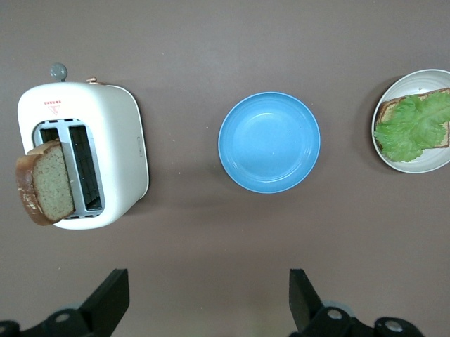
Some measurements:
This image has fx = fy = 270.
Would turning the camera left swing it away from or toward the toaster? Format: JSON
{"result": "toward"}
If the toaster were reflected across the gripper in the camera view, which side of the gripper would it end up on, left or right? Format: JSON
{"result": "right"}
